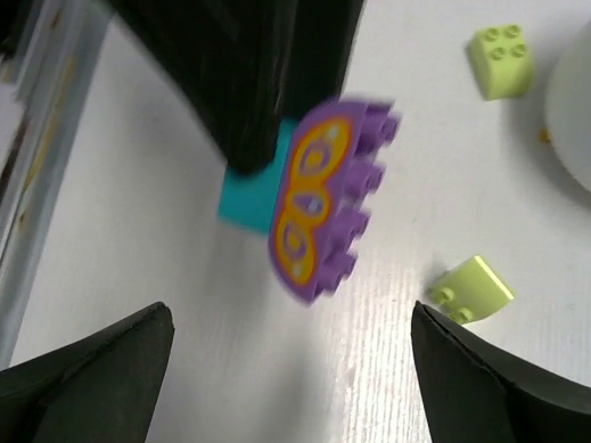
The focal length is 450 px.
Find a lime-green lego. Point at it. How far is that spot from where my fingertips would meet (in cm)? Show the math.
Where the fingertips would meet: pixel (291, 315), depth ≈ 14.9 cm
Lime-green lego: pixel (498, 48), depth ≈ 31.4 cm
Ahead = object depth − fingertip depth = 31.4 − 14.9 = 16.5 cm
Right of the fingertips ≈ 14.0 cm
Down from the fingertips ≈ -17.1 cm
Straight-line distance = √(ahead² + right² + down²) = √(16.5² + 14.0² + (-17.1)²) = 27.6 cm
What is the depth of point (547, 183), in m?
0.315
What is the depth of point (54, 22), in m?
0.339
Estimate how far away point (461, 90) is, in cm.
32.9
